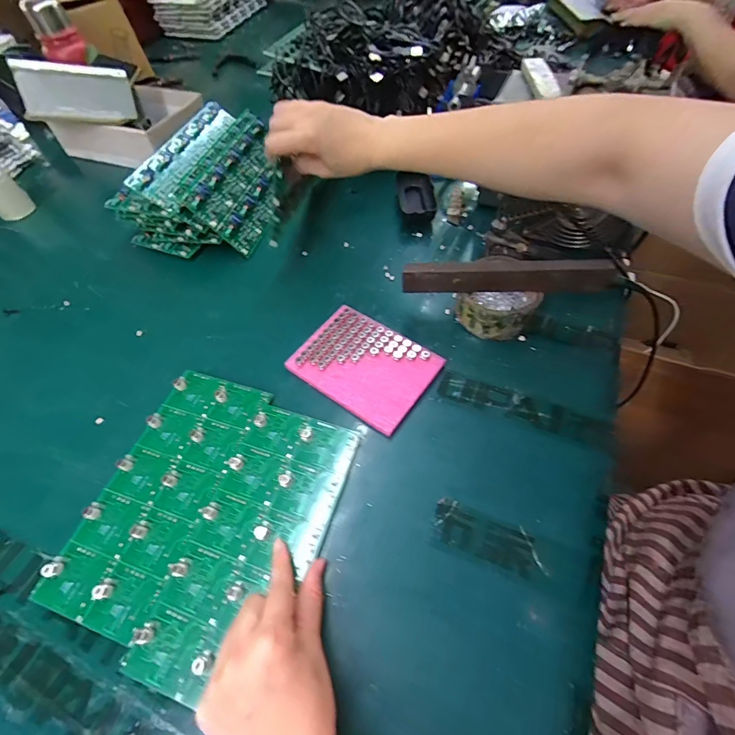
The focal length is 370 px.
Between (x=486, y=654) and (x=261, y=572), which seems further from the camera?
(x=261, y=572)

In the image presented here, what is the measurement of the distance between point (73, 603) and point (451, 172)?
1.613 ft

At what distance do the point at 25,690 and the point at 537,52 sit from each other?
118.3 cm

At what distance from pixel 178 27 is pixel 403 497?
126.5cm

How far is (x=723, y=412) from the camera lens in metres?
0.644

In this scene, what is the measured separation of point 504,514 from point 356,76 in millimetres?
591

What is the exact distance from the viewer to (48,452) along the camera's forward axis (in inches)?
14.77

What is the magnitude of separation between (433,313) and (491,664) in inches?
13.24

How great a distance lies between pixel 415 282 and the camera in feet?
1.303

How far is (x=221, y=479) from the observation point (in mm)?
340

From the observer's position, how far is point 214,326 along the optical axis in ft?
1.501

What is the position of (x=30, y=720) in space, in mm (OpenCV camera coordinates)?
(-239, 251, 262)

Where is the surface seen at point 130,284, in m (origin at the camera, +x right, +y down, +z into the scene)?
(-0.322, -0.112, 0.499)

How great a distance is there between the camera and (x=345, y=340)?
0.413m

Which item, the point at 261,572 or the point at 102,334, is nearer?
the point at 261,572

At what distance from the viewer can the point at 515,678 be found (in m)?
0.259

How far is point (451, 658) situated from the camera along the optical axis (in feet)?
0.869

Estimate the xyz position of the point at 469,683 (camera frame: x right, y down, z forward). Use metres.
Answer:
(0.071, 0.222, 0.258)

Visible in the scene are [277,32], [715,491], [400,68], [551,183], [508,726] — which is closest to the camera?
[508,726]

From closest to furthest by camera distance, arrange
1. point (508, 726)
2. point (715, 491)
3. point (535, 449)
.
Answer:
point (508, 726), point (535, 449), point (715, 491)

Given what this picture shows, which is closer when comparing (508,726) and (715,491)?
(508,726)

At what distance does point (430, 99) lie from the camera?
1.854 ft

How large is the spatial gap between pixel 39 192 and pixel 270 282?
0.596m
